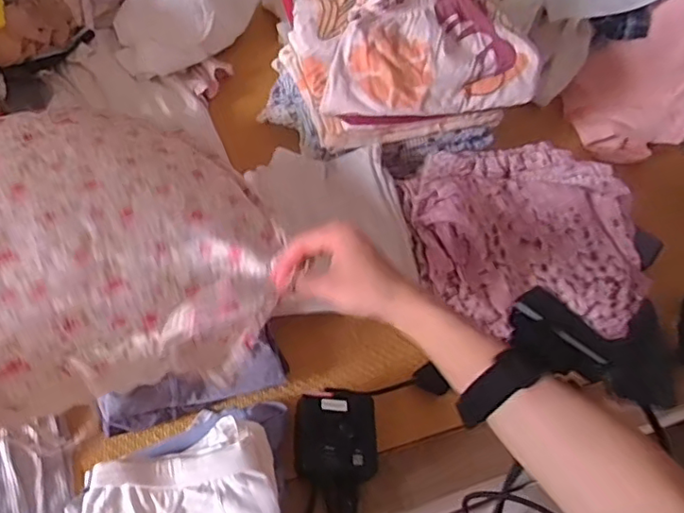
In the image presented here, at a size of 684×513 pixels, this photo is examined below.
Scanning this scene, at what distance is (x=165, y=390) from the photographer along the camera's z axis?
1.831 feet

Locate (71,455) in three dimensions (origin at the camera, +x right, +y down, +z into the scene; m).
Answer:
(-0.263, 0.195, 0.518)

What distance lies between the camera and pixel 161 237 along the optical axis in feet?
1.615

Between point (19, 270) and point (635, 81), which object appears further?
point (635, 81)

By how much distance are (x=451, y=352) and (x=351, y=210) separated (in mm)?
307

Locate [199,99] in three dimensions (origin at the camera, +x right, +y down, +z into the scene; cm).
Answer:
(-19.9, -21.6, 79.1)

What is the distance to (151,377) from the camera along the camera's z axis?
442 millimetres

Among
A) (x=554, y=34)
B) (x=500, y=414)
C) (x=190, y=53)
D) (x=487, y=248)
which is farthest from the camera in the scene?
(x=554, y=34)

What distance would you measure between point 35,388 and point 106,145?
255 mm

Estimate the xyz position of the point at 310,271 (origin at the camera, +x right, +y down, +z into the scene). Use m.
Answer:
(-0.029, 0.013, 0.489)

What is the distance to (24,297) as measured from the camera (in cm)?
43.4

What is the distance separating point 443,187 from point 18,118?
0.470m

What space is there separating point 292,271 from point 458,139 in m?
0.393

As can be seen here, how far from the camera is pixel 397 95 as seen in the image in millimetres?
708

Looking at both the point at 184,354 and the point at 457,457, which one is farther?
the point at 457,457

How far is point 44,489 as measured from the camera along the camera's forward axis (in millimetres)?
493

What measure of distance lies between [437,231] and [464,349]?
0.929 feet

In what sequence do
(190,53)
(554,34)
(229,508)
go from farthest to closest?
(554,34) > (190,53) > (229,508)

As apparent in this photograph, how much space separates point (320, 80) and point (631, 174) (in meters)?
0.509

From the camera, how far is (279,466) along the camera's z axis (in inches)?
21.82

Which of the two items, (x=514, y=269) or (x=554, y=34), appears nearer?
(x=514, y=269)

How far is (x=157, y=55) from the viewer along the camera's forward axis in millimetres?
781

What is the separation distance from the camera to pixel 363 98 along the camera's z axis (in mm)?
699
